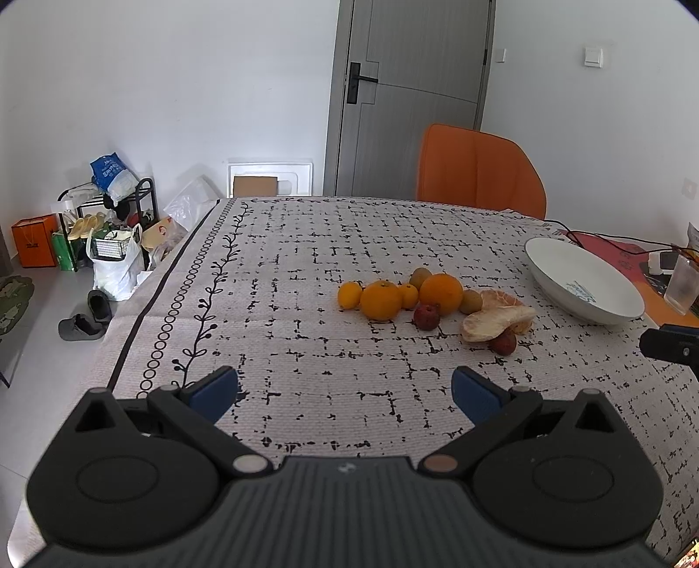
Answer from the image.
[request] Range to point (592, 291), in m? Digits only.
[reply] 0.38
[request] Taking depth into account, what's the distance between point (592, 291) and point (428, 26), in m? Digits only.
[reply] 1.69
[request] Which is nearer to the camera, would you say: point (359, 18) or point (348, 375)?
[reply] point (348, 375)
